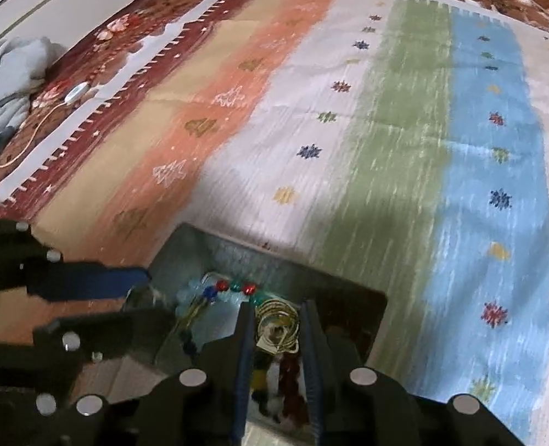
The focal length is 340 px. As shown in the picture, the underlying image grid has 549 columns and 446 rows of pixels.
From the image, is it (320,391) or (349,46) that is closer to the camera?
(320,391)

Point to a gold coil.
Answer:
(277, 322)

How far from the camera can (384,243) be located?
259 mm

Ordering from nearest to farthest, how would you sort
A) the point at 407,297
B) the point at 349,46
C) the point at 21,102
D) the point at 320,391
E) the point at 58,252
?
1. the point at 320,391
2. the point at 58,252
3. the point at 407,297
4. the point at 349,46
5. the point at 21,102

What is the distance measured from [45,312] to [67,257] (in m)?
0.062

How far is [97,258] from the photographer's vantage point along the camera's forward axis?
28.8 cm

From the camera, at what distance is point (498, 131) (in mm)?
303

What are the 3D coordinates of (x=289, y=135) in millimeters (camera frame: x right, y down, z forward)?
(16, -91, 344)

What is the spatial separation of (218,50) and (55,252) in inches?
17.96

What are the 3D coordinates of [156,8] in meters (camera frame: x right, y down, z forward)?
(-0.288, -0.523, 0.664)

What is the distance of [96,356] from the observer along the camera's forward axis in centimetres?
10.7

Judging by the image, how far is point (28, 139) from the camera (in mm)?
435

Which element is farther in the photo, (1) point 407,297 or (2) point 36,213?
(2) point 36,213

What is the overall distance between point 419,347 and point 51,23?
3.302ft

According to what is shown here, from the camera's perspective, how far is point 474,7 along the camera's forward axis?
0.480 meters

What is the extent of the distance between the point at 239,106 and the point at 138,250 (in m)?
0.208

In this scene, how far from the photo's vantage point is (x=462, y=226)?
25.3 cm

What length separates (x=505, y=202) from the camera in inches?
10.09
